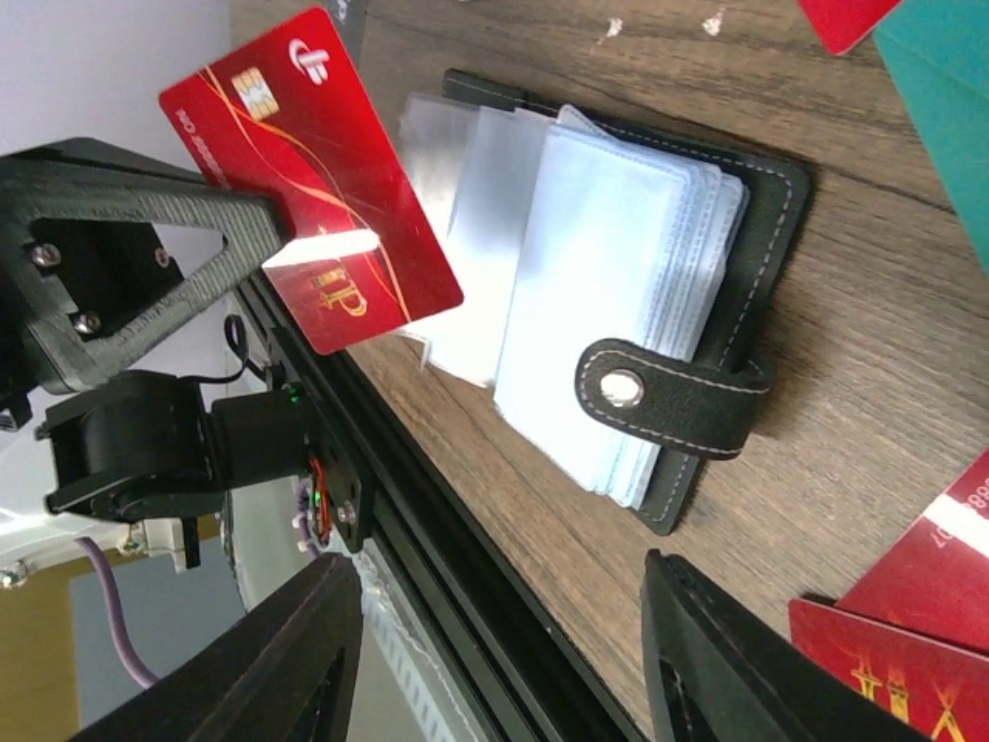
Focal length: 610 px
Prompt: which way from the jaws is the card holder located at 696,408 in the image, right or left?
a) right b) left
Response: a) right

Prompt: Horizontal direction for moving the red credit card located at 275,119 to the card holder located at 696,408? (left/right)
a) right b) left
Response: a) right

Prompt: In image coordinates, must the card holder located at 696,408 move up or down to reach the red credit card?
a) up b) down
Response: a) up

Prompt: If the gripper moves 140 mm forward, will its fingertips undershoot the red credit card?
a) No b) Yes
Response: a) No

